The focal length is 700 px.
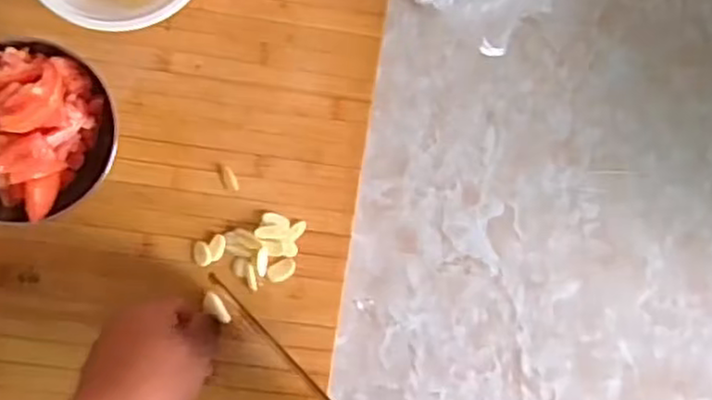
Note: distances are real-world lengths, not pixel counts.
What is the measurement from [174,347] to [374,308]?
0.190 m

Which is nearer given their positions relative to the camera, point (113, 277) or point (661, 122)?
point (113, 277)

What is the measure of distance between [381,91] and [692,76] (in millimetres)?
288

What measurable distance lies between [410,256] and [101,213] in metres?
0.257

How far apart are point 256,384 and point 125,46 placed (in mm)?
292

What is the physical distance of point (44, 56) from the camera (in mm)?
503

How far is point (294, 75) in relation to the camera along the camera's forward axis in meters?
0.570

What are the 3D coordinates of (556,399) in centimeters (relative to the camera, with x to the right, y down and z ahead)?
(17.4, 16.9, 63.4)

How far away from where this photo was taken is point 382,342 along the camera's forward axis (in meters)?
0.616

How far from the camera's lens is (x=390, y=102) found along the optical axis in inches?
23.75

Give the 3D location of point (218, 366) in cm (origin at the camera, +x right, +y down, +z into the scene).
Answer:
(-11.1, 13.1, 58.9)

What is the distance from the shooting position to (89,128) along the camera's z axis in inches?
20.49

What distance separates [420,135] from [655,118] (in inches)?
8.57

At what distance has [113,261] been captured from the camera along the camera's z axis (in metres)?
0.568

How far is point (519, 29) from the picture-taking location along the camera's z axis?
611 millimetres

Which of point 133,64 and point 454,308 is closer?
point 133,64

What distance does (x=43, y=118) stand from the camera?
48.8cm

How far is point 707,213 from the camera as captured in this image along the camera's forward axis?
2.085ft

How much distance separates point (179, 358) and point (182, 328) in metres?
0.050

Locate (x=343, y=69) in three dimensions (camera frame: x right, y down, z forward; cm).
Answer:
(-1.0, -10.9, 57.2)
